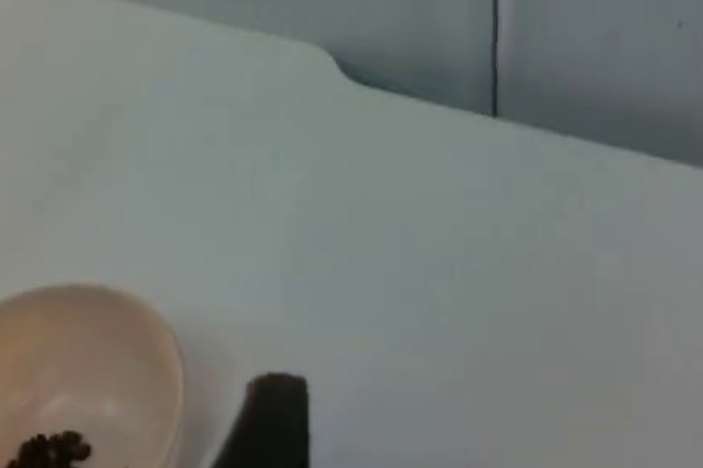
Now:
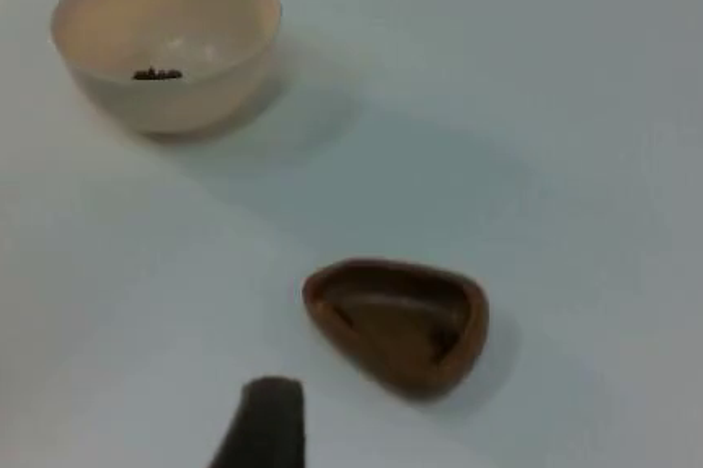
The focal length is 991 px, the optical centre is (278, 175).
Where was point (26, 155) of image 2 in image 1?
out of view
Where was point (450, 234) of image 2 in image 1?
out of view
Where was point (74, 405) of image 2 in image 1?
out of view
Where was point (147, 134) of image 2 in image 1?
out of view
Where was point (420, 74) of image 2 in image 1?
[379, 385]
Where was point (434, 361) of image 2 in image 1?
out of view
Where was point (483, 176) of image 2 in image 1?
out of view
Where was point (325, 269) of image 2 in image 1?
out of view
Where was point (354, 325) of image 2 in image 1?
out of view
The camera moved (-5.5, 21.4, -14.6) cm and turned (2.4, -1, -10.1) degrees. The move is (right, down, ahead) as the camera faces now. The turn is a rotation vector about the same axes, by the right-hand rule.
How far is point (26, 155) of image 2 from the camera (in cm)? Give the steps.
Match in image 1: out of view, so can't triangulate
Depth by eye: about 62.5 cm
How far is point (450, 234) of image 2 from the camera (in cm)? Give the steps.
Match in image 1: out of view, so can't triangulate
Depth by eye: about 56.4 cm
